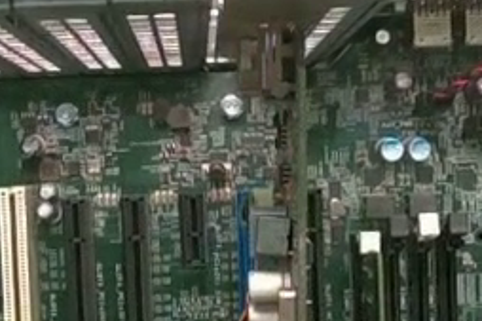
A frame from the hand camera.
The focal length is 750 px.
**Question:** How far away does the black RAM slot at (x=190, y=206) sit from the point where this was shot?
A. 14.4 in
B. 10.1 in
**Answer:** B

